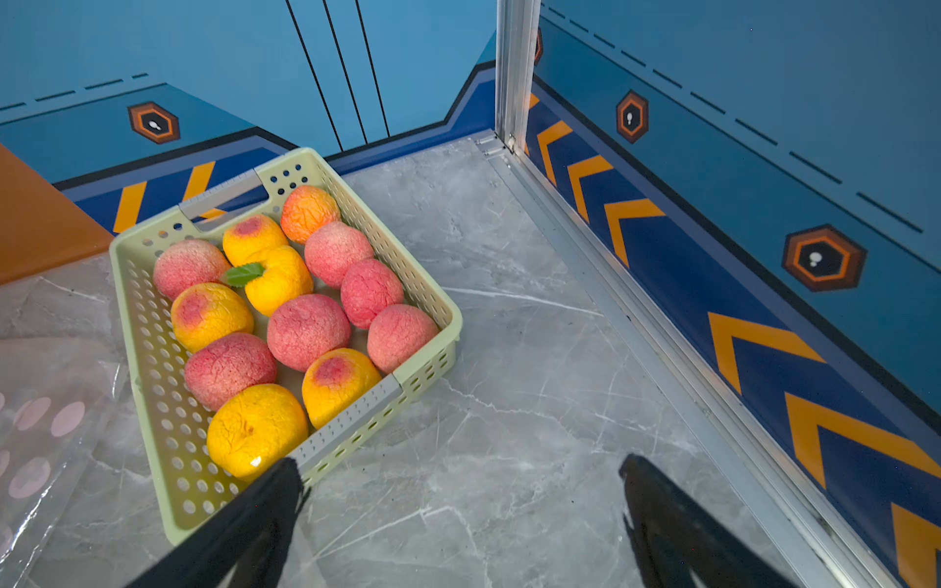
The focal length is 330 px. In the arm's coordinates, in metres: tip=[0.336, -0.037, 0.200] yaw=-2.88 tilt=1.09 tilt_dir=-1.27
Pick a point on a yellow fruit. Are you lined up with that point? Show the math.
Yellow fruit: at (260, 423)
Going straight down, the gripper lands at: (479, 518)
Gap right in the picture ≈ -0.155 m
Gap up in the picture ≈ 0.050 m
Picture right, in the arm's axes = (cos(yaw), sin(yaw)) = (cos(-2.88), sin(-2.88)) = (-0.966, -0.259)
Picture up, in the arm's axes = (-sin(yaw), cos(yaw)) = (0.259, -0.966)
Move = gap right · picture right + gap up · picture up = -0.155 · (-0.966, -0.259) + 0.050 · (0.259, -0.966) = (0.163, -0.008) m
Target = tip + move = (0.336, -0.037) + (0.163, -0.008) = (0.499, -0.045) m
Distance to move = √(0.163² + (-0.008)²) = 0.163 m
Lined up (within 0.02 m)? 0.163 ≥ 0.02, so no
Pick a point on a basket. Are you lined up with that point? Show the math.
Basket: at (197, 486)
Going straight down, the gripper lands at: (479, 518)
Gap right in the picture ≈ -0.181 m
Gap up in the picture ≈ 0.012 m
Picture right, in the arm's axes = (cos(yaw), sin(yaw)) = (cos(-2.88), sin(-2.88)) = (-0.966, -0.259)
Picture up, in the arm's axes = (-sin(yaw), cos(yaw)) = (0.259, -0.966)
Move = gap right · picture right + gap up · picture up = -0.181 · (-0.966, -0.259) + 0.012 · (0.259, -0.966) = (0.178, 0.035) m
Target = tip + move = (0.336, -0.037) + (0.178, 0.035) = (0.514, -0.002) m
Distance to move = √(0.178² + 0.035²) = 0.181 m
Lined up (within 0.02 m)? 0.181 ≥ 0.02, so no
